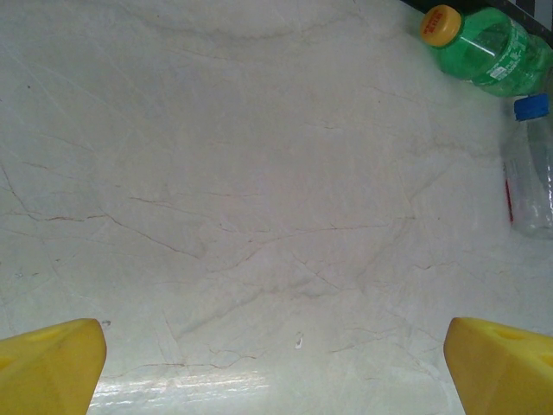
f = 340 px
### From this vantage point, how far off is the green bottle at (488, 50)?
around 29.4 cm

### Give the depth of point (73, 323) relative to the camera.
around 8.4 cm

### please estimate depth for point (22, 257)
around 17.0 cm

